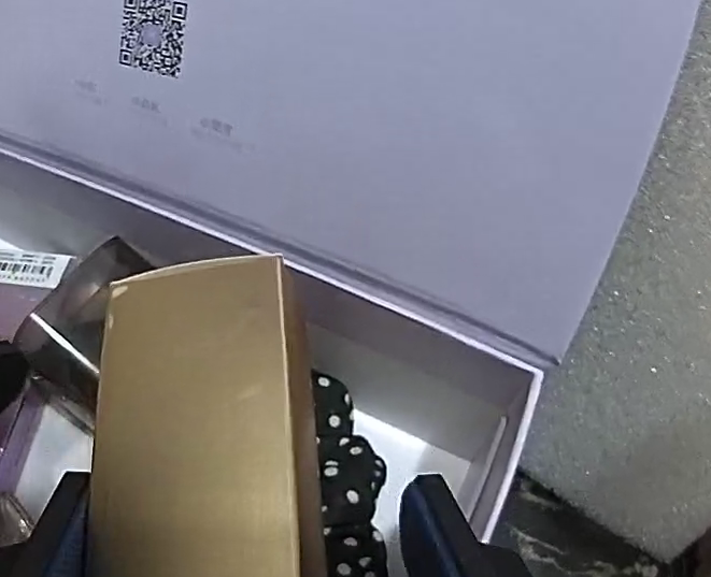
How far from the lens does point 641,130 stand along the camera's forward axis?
116 millimetres

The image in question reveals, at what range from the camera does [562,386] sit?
0.16m

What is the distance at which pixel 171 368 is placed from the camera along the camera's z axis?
11.5cm

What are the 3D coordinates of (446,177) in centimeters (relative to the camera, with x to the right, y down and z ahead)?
(1.9, -2.3, 13.5)

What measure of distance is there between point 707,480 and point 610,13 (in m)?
0.11

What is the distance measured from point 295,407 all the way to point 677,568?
14.3 cm

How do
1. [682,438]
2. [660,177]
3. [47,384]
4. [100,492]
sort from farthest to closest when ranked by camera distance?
[47,384], [682,438], [660,177], [100,492]

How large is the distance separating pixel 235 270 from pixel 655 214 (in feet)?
0.28

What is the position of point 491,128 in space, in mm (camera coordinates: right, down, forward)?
(27, -32, 127)

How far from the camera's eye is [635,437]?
0.15 meters

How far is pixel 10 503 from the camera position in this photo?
158 millimetres

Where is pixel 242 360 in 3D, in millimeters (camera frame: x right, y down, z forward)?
(-20, 13, 114)

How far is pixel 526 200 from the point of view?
131mm

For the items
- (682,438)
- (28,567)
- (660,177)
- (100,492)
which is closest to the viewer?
(28,567)

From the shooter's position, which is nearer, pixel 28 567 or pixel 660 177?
pixel 28 567

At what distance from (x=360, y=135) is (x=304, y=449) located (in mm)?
66

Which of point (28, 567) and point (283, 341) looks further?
point (283, 341)

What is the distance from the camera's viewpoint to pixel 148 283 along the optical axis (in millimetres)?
125

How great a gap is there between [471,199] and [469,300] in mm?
23

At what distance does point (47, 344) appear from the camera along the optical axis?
15.5cm

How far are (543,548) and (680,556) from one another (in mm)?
48

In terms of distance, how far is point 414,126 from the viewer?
13.3cm

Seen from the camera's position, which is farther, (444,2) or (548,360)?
(548,360)
